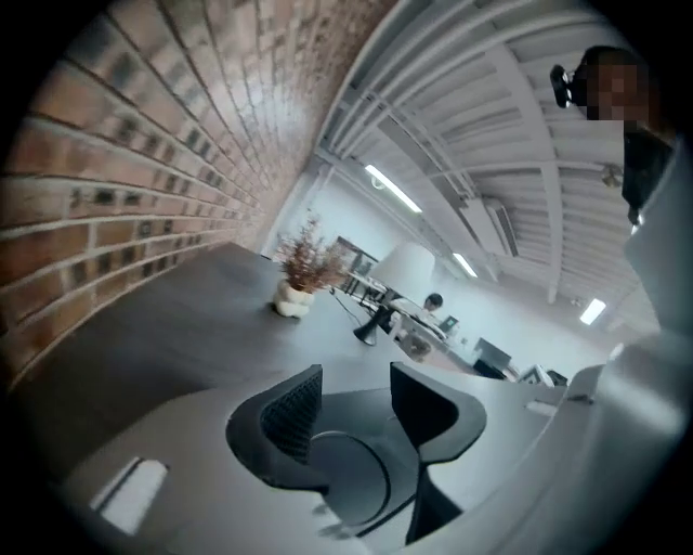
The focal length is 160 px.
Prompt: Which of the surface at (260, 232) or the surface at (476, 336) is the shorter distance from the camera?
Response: The surface at (260, 232).

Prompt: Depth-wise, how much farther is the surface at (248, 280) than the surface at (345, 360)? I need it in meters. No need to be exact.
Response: ~0.1 m.

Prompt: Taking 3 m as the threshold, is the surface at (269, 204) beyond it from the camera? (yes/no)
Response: No.

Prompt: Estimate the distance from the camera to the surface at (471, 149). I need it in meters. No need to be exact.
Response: ~1.4 m.

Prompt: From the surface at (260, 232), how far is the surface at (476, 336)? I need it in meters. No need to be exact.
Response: ~5.0 m.

